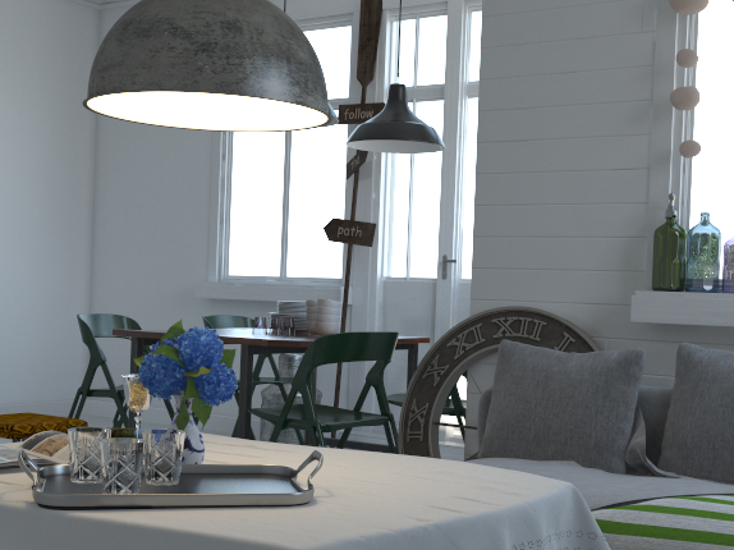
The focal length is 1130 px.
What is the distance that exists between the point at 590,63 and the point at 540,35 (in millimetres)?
292

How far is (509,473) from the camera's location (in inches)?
114

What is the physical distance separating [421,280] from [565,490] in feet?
18.4

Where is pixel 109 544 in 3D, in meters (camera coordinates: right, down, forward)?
(-0.49, 0.51, 2.15)

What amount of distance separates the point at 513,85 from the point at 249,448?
2.66m

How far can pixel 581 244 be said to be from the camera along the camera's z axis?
16.6 ft

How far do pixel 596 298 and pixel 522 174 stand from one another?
2.24ft

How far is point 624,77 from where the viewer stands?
4973mm

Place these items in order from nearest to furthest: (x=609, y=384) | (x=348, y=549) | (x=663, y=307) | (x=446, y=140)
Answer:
1. (x=348, y=549)
2. (x=609, y=384)
3. (x=663, y=307)
4. (x=446, y=140)

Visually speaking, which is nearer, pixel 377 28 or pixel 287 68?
pixel 287 68

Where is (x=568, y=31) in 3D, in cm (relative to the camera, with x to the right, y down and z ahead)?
(91, -110, 513)

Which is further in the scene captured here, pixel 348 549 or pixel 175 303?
pixel 175 303

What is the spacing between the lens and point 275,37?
2.61 metres

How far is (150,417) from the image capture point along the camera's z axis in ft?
32.0

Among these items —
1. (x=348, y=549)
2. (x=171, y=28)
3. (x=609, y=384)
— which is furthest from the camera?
(x=609, y=384)

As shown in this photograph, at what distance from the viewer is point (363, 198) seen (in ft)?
28.2

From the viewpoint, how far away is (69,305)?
33.1ft

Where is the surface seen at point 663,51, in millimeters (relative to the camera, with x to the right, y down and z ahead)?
(1267, -954, 4865)

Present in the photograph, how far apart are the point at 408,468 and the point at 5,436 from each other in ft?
8.11

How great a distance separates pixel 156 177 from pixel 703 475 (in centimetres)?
671

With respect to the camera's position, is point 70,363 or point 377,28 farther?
point 70,363

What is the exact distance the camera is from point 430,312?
27.2ft

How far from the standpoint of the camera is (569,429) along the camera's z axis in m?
4.31
